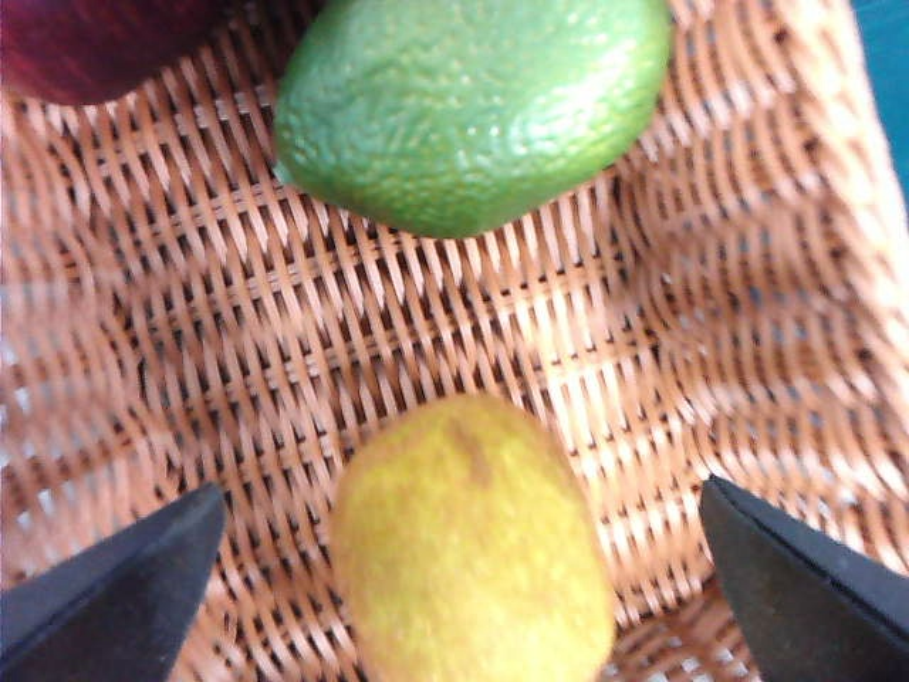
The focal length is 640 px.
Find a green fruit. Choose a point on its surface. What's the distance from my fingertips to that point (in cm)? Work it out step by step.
Where the fingertips would meet: at (470, 497), depth ≈ 12.3 cm
Green fruit: at (469, 115), depth ≈ 12.3 cm
Forward = object depth - fingertip depth = 12.3 - 12.3 = 0.0 cm
Right of the fingertips ≈ 0.0 cm
Down from the fingertips ≈ -7.3 cm
Straight-line distance = √(forward² + right² + down²) = √(0.0² + 0.0² + (-7.3)²) = 7.3 cm
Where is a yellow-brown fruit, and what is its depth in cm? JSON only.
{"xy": [469, 546], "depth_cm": 12.6}
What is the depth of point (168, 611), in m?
0.103
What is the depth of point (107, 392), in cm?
15.7
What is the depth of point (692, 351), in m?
0.165
